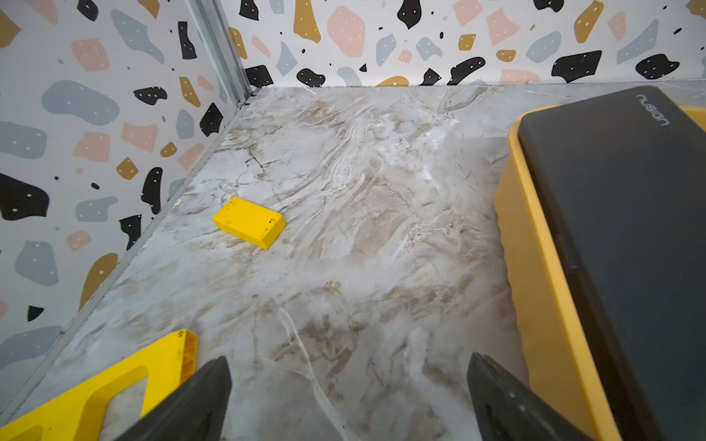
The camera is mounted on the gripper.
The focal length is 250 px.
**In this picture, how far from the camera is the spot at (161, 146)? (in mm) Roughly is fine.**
332mm

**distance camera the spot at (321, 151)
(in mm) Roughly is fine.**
300mm

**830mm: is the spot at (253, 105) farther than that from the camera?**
no

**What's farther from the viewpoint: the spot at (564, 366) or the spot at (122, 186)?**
the spot at (122, 186)

